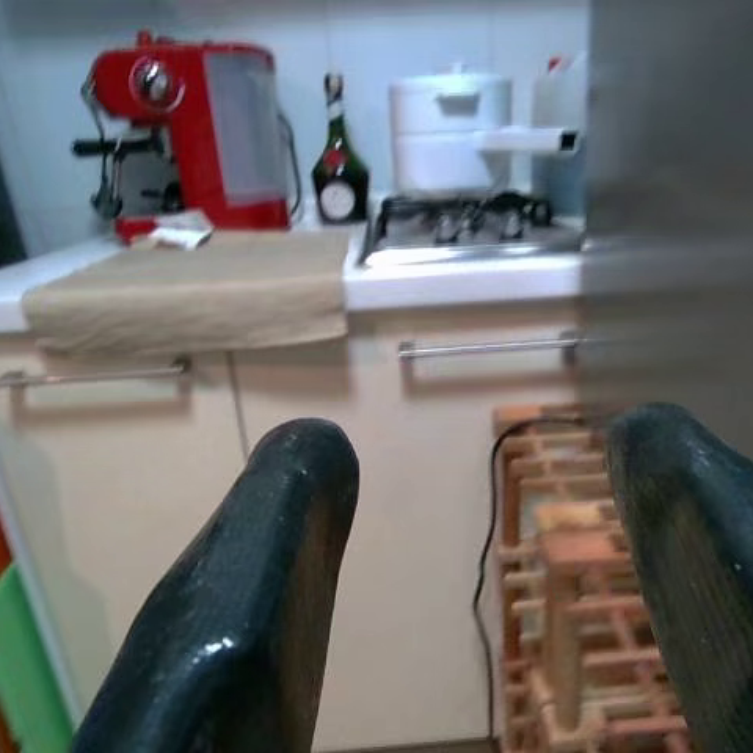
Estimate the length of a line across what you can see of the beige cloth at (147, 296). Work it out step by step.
Actual size ≈ 33.1 cm
Opposite edges: (22, 305), (343, 283)
Apparent size = √((343 - 22)² + (305 - 283)²) = 322 px
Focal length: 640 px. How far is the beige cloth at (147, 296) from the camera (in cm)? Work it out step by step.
Depth = focal length × actual size / apparent size = 640 × 33.1 / 322 = 65.8 cm
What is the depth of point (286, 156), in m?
1.052
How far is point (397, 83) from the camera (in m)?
0.903
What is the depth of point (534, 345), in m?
0.709
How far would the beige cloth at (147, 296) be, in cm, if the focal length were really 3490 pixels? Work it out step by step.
Depth = focal length × actual size / apparent size = 3490 × 33.1 / 322 = 358.8 cm
